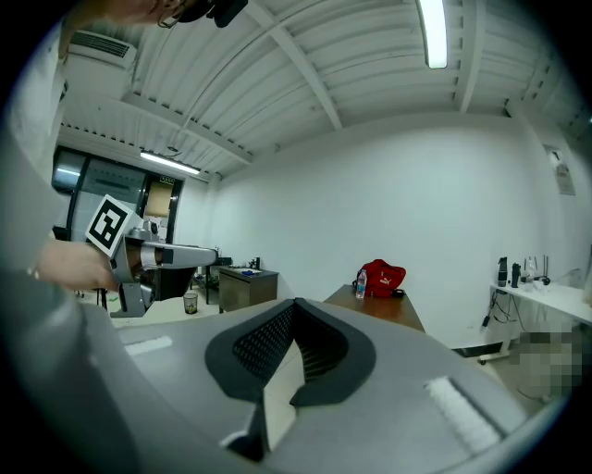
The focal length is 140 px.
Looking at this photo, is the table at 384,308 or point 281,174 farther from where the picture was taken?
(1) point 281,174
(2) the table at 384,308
1

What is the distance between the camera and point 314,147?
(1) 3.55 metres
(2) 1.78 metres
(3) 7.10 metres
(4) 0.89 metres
2

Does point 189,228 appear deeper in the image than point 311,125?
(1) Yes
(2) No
1

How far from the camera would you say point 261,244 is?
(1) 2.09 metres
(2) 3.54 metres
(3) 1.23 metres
1

